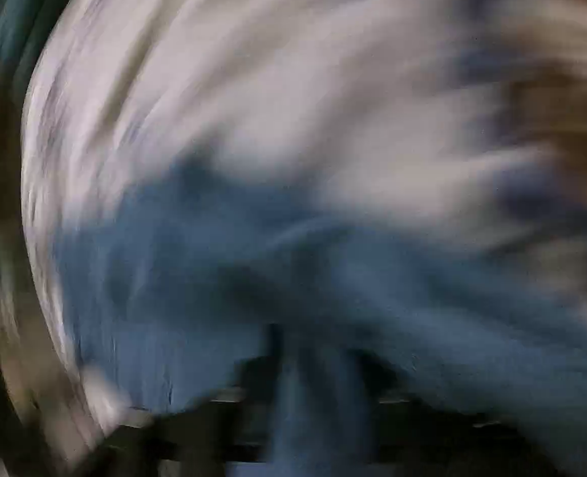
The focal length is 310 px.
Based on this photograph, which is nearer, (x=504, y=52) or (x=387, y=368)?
(x=504, y=52)

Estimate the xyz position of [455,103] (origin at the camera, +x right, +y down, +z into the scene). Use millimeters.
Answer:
(40, -35, 65)

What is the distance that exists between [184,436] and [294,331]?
0.053m

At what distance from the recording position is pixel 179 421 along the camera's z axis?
2.57 inches

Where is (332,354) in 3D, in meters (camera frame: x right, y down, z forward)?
(0.013, 0.038, 0.095)

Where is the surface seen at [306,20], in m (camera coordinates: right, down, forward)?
(0.003, -0.071, 0.082)

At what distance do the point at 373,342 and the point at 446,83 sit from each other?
7.6 cm

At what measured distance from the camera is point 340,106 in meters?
0.085

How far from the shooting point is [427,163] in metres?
0.073

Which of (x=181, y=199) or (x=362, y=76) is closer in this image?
(x=362, y=76)

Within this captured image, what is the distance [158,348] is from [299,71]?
140 mm

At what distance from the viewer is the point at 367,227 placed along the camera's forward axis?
0.087 meters

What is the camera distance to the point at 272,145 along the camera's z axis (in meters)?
0.100

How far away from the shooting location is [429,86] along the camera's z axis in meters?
0.068

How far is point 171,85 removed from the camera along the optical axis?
0.122m

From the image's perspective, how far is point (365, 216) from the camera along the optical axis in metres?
0.087

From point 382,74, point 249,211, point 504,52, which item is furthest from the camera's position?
point 249,211

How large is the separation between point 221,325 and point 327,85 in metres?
0.096

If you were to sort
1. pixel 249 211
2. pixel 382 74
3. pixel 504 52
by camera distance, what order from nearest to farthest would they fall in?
pixel 504 52
pixel 382 74
pixel 249 211

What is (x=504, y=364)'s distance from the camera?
2.46 inches

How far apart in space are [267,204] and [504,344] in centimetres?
8.5

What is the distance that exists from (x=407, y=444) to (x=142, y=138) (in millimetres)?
164

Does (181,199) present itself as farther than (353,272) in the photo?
Yes
